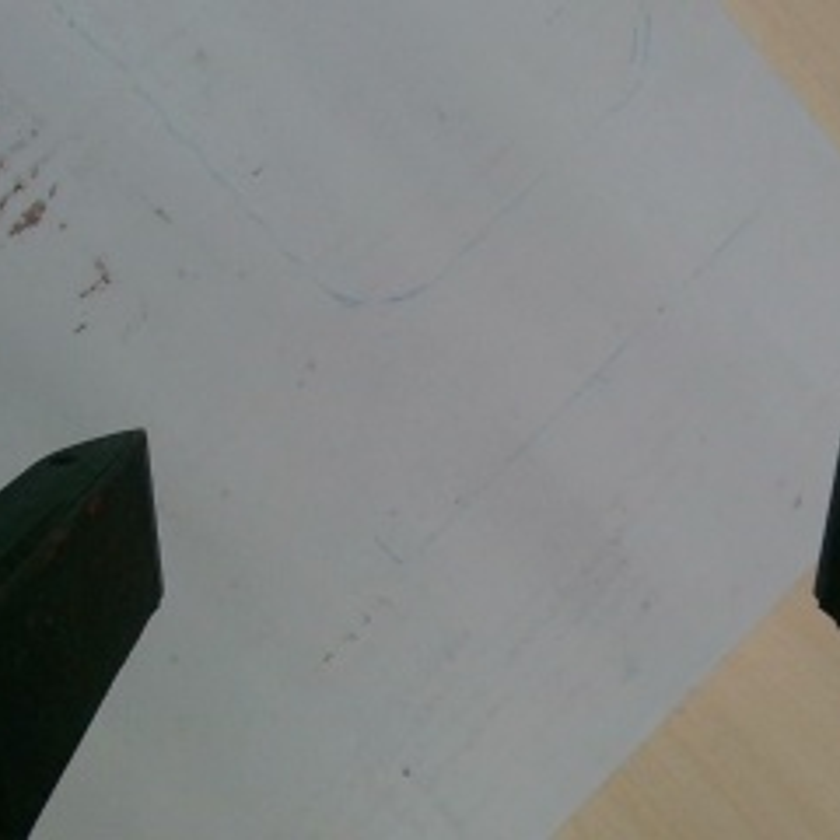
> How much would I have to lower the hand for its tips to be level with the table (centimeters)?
approximately 18.6 cm
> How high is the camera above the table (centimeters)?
approximately 29.6 cm
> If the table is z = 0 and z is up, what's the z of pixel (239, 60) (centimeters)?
approximately 0.0 cm
